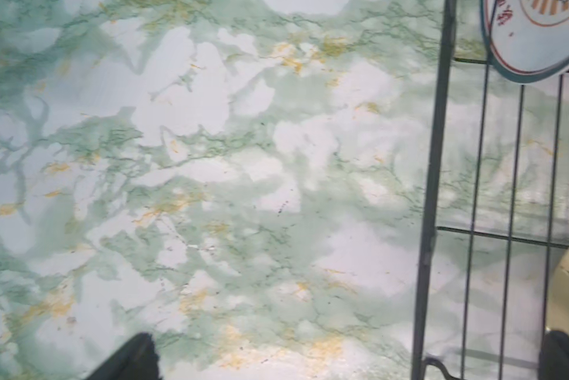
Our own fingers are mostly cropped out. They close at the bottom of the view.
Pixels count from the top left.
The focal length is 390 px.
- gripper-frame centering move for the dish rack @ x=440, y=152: right 8.1 cm, down 6.8 cm
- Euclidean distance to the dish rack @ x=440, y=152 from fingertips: 23.9 cm
